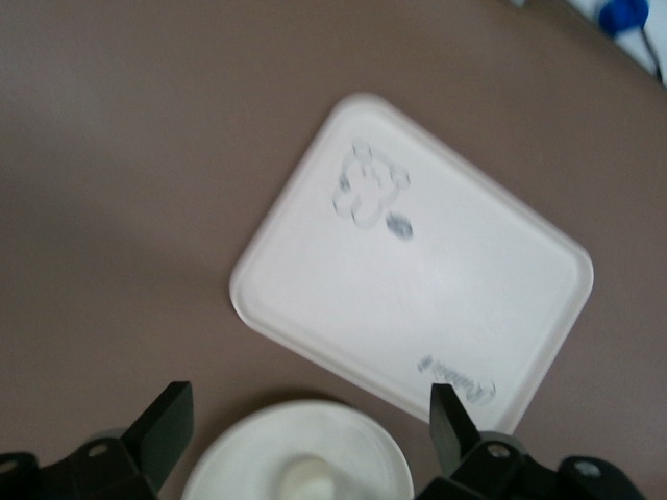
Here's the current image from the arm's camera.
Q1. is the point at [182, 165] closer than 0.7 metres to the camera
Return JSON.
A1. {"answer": true}

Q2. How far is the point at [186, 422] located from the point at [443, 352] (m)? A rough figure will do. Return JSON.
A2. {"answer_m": 0.29}

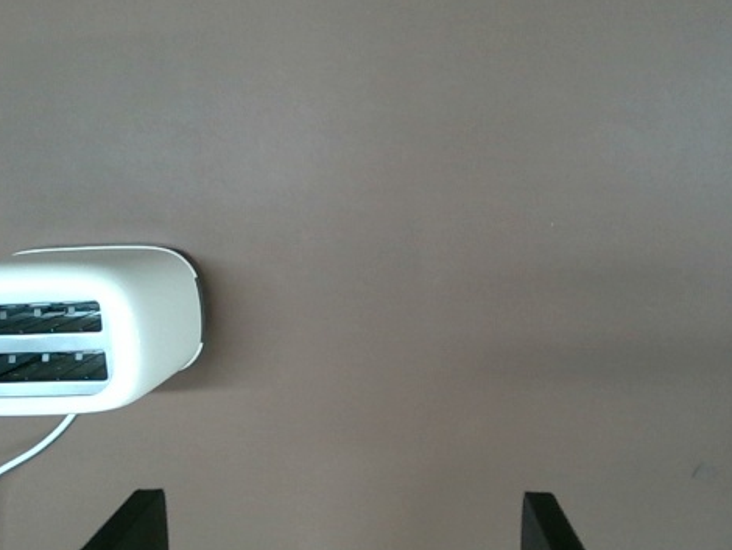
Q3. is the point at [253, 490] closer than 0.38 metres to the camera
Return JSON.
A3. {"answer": false}

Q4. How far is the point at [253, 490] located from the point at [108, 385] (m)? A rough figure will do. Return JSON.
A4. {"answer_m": 0.25}

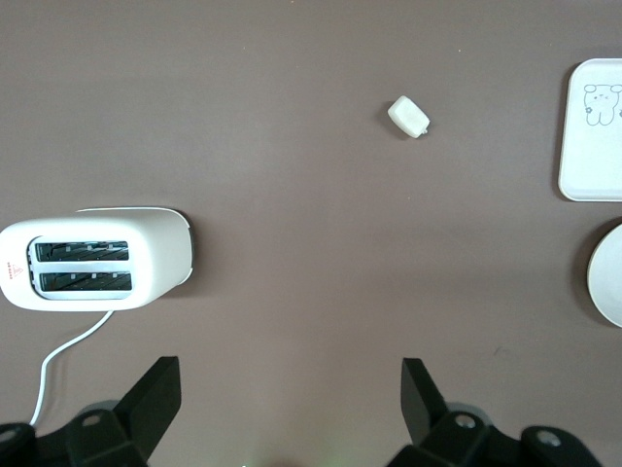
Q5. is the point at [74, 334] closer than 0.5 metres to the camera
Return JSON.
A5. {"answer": false}

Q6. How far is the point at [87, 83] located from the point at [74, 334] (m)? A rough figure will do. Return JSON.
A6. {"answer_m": 0.44}

